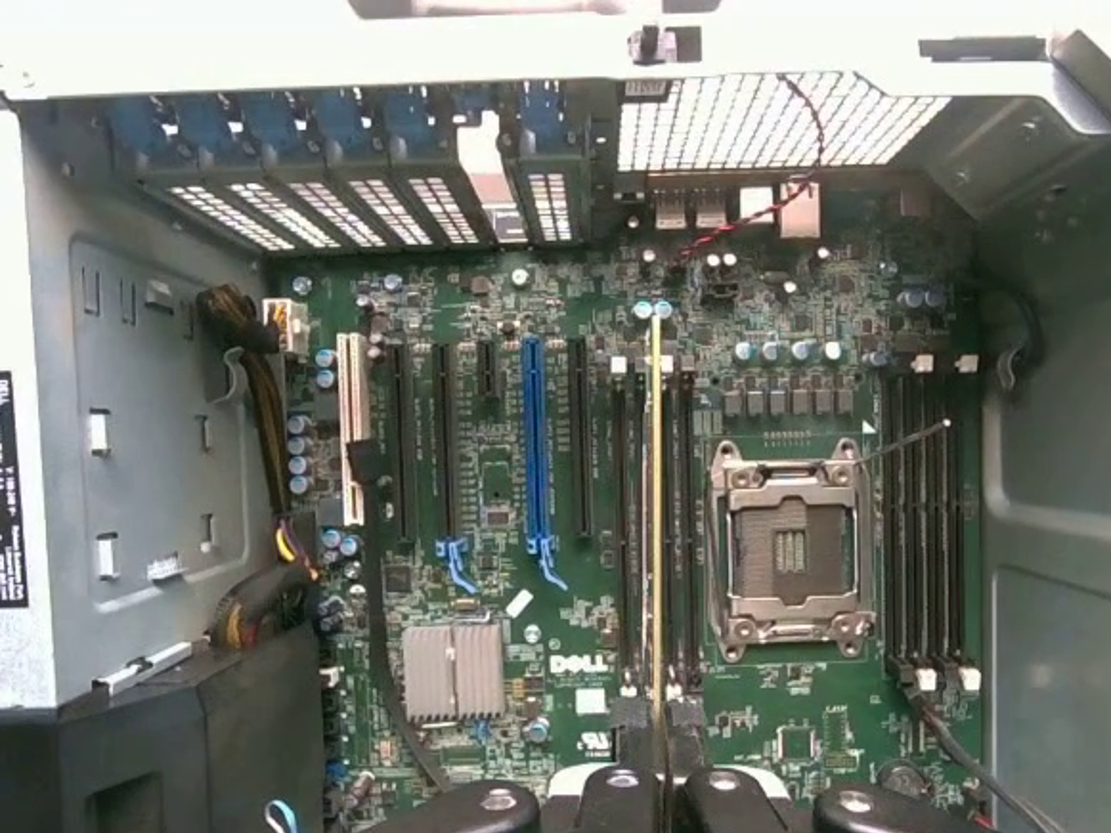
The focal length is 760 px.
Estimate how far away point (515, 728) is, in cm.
35.4
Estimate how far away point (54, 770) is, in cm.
20.4
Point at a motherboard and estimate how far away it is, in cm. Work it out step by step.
Location: (817, 524)
Edges: (319, 550), (979, 495)
Size in the image = √((979 - 319)² + (550 - 495)²) = 662 px
True size ≈ 30.9 cm
Distance = focal length × true size / size in the image = 760 × 30.9 / 662 = 35.5 cm
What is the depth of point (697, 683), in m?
0.342
